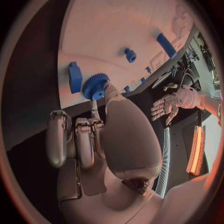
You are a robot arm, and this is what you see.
Query: What's the depth to the blue gear at column 95, row 86?
Result: 4.4 in.
Query: What's the depth to the spot at column 106, row 78?
Result: 4.3 in.
Query: What's the depth to the spot at column 129, row 78?
Result: 7.9 in.
Query: What's the depth to the spot at column 162, row 141?
Result: 62.6 in.
Query: What's the depth to the spot at column 112, row 50?
Result: 2.6 in.
Query: What's the depth to the spot at column 70, row 103?
Result: 5.2 in.
